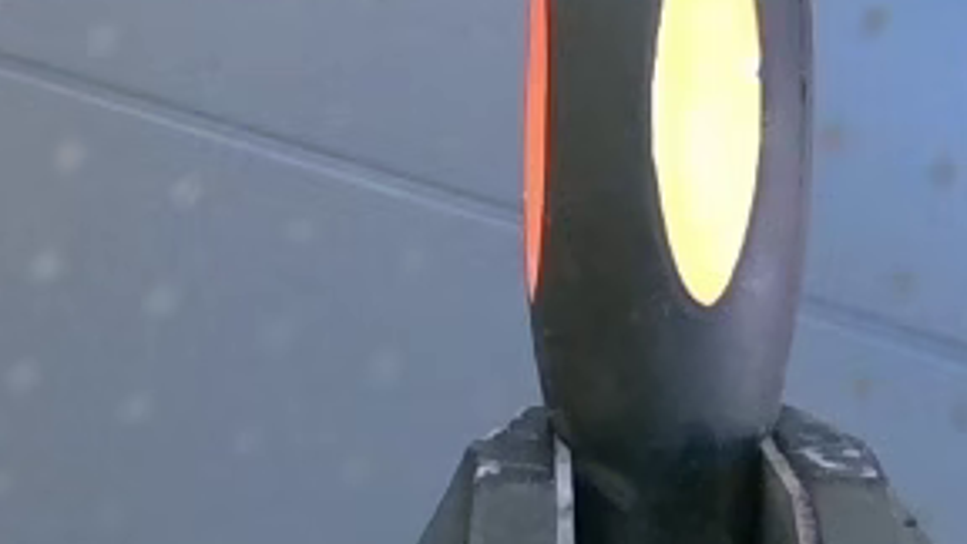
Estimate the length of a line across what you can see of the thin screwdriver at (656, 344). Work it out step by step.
Physical span ≈ 2.2 cm
Endpoints: (538, 344), (790, 344)
Apparent span = 790 - 538 = 252 px
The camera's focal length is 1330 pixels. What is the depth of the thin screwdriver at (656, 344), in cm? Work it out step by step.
Distance = focal length * physical span / apparent span = 1330 * 2.2 / 252 = 11.6 cm
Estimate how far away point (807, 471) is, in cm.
10.8
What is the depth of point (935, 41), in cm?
27.5
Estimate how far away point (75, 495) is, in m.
0.290
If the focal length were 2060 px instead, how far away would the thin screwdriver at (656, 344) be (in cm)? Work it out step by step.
Distance = focal length * physical span / apparent span = 2060 * 2.2 / 252 = 18.0 cm
